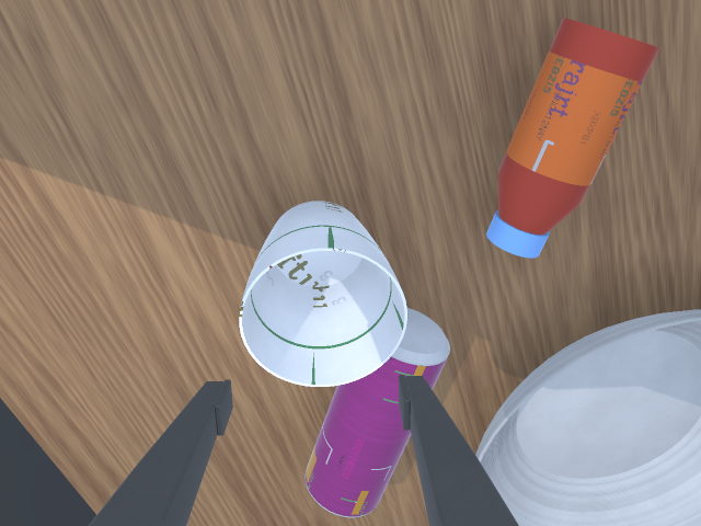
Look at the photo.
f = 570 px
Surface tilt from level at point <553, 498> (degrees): 41
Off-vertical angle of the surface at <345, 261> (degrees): 90
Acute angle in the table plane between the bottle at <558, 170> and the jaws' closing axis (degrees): 73
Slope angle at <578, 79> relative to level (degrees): 39
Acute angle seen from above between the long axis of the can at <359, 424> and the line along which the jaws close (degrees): 72
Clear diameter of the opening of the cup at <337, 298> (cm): 7.3
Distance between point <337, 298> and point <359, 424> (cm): 7.3
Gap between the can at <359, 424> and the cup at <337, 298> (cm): 1.2
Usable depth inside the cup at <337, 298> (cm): 7.3
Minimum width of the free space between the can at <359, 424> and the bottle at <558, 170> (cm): 6.3
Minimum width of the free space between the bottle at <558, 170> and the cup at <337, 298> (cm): 5.8
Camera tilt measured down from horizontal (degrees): 60
